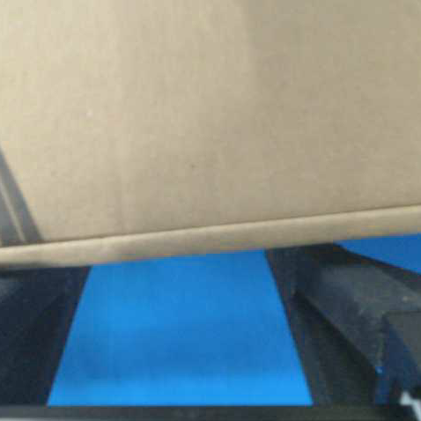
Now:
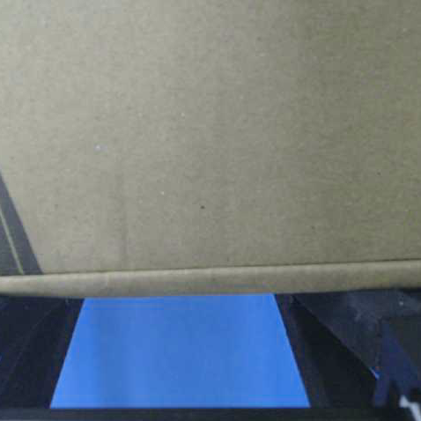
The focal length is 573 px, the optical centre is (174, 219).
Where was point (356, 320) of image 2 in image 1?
on the gripper
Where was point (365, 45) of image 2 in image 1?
out of view
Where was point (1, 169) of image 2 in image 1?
moved
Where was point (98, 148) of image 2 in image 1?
moved
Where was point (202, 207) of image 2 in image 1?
moved
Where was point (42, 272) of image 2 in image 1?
moved
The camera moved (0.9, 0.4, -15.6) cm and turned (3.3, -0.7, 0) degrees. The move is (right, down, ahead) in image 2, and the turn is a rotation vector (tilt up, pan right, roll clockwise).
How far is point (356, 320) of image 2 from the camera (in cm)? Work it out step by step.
In image 1: it moves with the camera, so can't triangulate
Estimated depth ≈ 9.6 cm
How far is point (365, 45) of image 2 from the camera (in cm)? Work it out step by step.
In image 1: out of view, so can't triangulate
Estimated depth ≈ 8.6 cm
